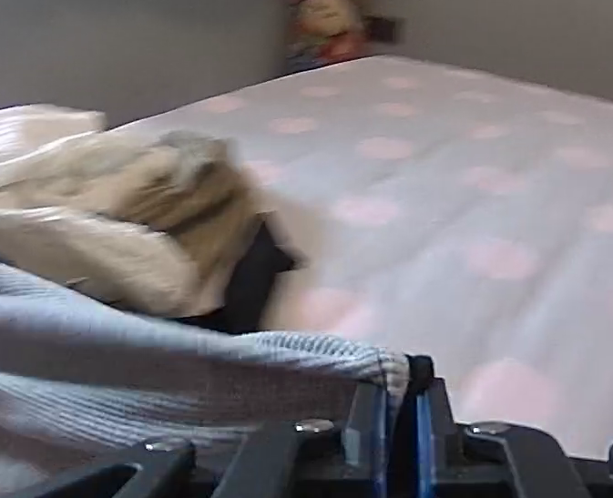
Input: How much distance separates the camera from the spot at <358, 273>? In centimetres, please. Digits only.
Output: 56.8
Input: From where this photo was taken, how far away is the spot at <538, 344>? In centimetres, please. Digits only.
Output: 48.3
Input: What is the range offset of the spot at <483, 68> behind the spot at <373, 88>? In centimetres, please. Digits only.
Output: 90.1
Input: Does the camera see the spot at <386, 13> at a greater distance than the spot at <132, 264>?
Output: Yes
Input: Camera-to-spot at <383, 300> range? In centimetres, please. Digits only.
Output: 53.4
